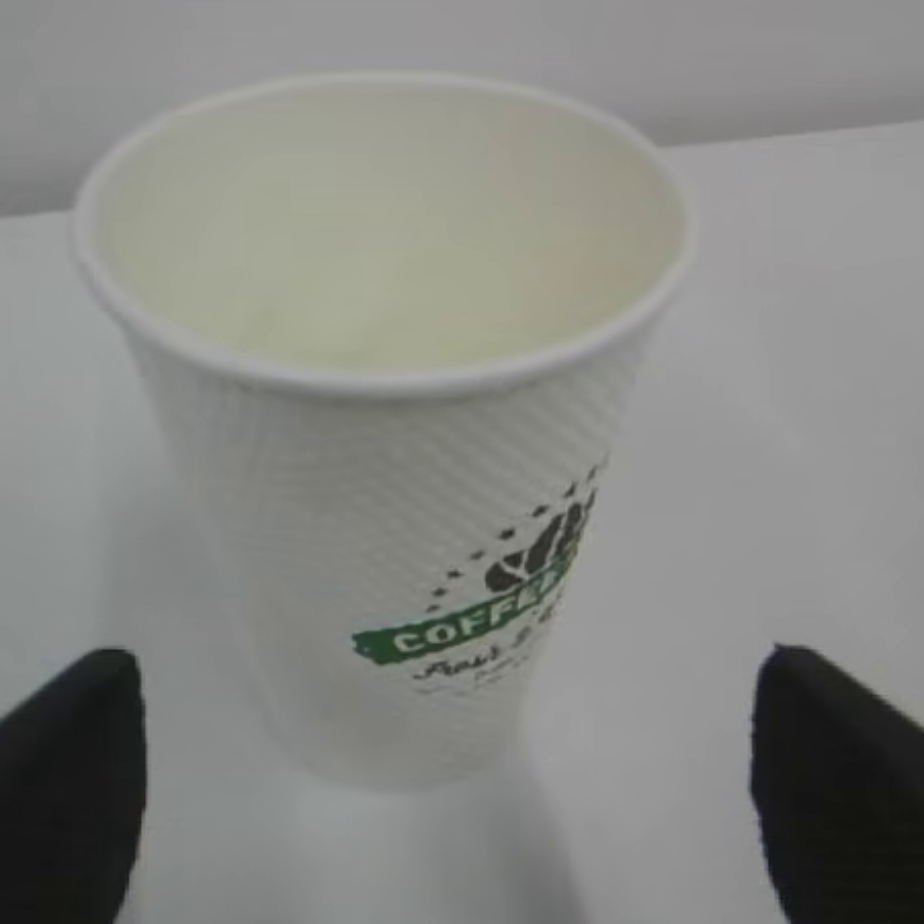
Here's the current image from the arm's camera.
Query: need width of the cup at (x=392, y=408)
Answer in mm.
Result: 71 millimetres
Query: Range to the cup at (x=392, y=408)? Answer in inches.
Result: 4.4 inches
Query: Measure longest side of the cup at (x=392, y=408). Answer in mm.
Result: 101 millimetres
